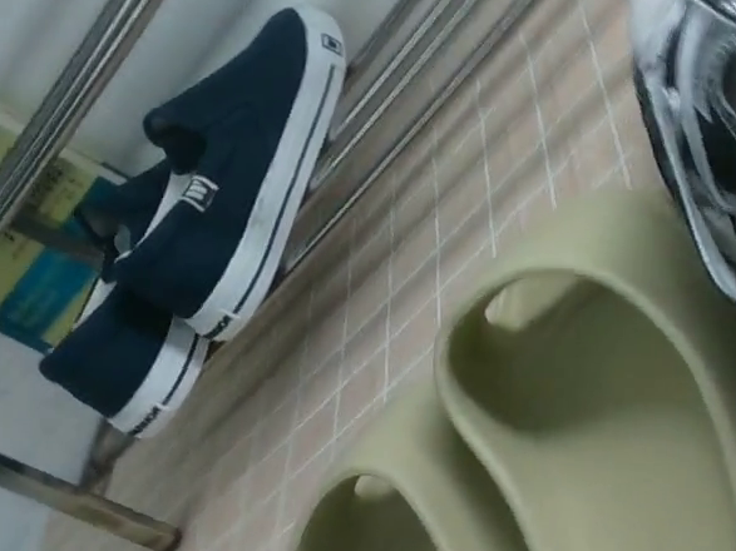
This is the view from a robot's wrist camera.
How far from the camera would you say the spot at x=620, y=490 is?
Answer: Depth: 38.1cm.
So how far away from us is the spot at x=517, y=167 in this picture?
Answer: 59.6cm from the camera.
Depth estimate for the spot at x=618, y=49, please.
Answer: 56.0cm or so.
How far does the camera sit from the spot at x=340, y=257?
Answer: Its depth is about 75.6cm.
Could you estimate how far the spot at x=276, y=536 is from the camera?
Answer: Estimated at 63.5cm.
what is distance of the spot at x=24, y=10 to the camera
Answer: Maybe 85.6cm.
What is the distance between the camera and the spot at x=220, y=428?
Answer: 79.2cm, roughly.
